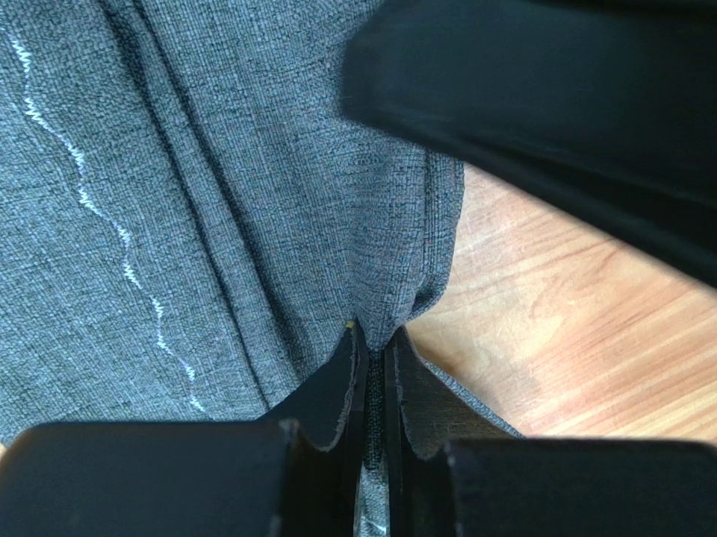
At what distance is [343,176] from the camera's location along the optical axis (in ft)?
0.455

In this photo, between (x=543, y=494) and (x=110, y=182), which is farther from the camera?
(x=110, y=182)

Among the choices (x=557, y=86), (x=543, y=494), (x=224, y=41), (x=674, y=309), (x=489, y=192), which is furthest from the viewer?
(x=674, y=309)

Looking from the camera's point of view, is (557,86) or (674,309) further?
(674,309)

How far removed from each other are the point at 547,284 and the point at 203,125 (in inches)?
4.75

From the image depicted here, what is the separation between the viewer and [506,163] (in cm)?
6.8

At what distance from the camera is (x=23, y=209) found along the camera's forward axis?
132 millimetres

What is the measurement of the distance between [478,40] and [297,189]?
8.1cm

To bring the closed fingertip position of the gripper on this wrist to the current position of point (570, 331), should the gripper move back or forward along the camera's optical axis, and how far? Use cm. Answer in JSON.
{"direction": "forward", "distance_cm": 2.5}

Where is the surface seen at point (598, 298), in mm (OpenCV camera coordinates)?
(86, 11, 170)

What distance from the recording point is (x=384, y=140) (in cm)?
13.0

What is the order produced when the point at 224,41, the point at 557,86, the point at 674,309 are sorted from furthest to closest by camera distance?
the point at 674,309, the point at 224,41, the point at 557,86

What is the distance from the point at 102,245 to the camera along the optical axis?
0.137 m

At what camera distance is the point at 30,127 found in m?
0.123

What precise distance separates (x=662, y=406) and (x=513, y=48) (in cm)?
18.7

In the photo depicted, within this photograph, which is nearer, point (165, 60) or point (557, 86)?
point (557, 86)

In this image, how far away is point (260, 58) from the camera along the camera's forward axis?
0.125 meters

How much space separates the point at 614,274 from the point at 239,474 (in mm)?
168

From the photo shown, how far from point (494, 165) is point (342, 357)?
6.0 centimetres

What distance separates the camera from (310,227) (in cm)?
14.6

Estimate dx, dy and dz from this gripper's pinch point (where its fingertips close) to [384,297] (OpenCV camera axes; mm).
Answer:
(1, -12, -14)

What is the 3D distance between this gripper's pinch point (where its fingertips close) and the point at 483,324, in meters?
0.043

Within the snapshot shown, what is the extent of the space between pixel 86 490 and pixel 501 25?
2.73 inches

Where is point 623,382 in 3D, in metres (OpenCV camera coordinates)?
(0.105, 0.045, 0.186)

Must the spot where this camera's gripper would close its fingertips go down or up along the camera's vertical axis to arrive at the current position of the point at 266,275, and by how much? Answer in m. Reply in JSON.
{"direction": "up", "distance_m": 0.018}

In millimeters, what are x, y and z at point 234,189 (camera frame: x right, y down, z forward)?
(-35, -22, 139)

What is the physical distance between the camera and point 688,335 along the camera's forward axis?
18.1 centimetres
